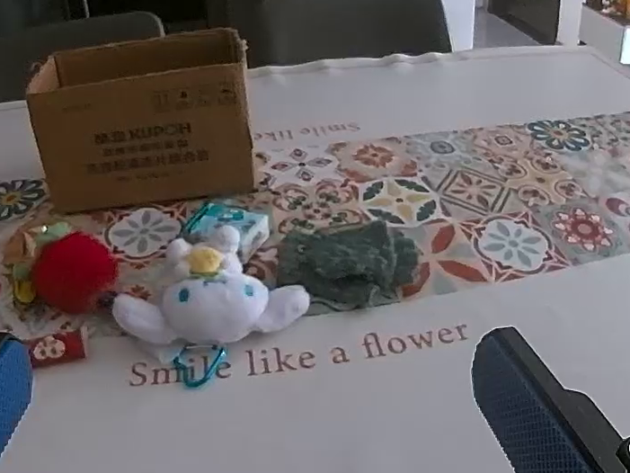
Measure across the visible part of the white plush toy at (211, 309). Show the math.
True span: about 8.3 cm
Edges: (194, 245), (222, 346)
Span in the image = sqrt((222 - 194)^2 + (346 - 245)^2) = 105 px
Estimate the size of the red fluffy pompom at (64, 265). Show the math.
True span: about 6.5 cm
Edges: (43, 248), (100, 295)
Span in the image = sqrt((100 - 43)^2 + (295 - 248)^2) = 74 px
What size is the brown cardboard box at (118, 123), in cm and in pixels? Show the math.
True span: about 22.5 cm
Edges: (34, 133), (246, 108)
Span in the image = sqrt((246 - 34)^2 + (133 - 108)^2) = 213 px
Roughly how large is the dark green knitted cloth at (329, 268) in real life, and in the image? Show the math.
True span: about 12.7 cm
Edges: (277, 275), (418, 258)
Span in the image = sqrt((418 - 277)^2 + (275 - 258)^2) = 142 px
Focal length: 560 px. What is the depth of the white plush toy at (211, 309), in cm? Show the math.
Distance = focal length * true span / span in the image = 560 * 8.3 / 105 = 44.3 cm
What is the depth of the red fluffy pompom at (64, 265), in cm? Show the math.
Distance = focal length * true span / span in the image = 560 * 6.5 / 74 = 49.2 cm
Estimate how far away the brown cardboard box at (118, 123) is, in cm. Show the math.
Distance = focal length * true span / span in the image = 560 * 22.5 / 213 = 59.2 cm
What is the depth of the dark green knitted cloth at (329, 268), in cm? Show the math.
Distance = focal length * true span / span in the image = 560 * 12.7 / 142 = 50.1 cm
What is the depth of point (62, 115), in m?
0.546
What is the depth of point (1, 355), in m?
0.097
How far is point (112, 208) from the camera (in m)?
0.616
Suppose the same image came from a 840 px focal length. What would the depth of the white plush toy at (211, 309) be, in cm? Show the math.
Distance = focal length * true span / span in the image = 840 * 8.3 / 105 = 66.4 cm
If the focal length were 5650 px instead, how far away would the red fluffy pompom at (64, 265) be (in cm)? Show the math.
Distance = focal length * true span / span in the image = 5650 * 6.5 / 74 = 496.3 cm
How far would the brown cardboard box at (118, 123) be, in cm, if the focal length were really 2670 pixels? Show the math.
Distance = focal length * true span / span in the image = 2670 * 22.5 / 213 = 282.0 cm
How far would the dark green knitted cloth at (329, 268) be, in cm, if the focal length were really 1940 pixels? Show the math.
Distance = focal length * true span / span in the image = 1940 * 12.7 / 142 = 173.5 cm
